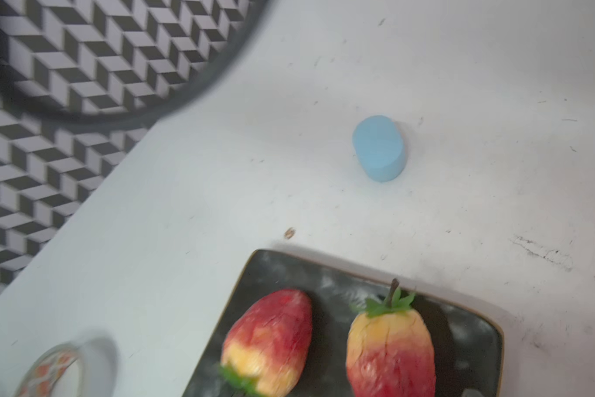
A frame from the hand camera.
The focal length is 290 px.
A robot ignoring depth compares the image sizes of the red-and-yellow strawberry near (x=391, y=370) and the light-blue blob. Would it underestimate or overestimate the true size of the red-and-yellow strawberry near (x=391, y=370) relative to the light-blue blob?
overestimate
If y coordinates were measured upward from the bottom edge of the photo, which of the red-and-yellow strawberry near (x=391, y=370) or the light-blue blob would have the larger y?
the light-blue blob
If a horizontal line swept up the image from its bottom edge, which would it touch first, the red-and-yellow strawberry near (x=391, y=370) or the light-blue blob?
the red-and-yellow strawberry
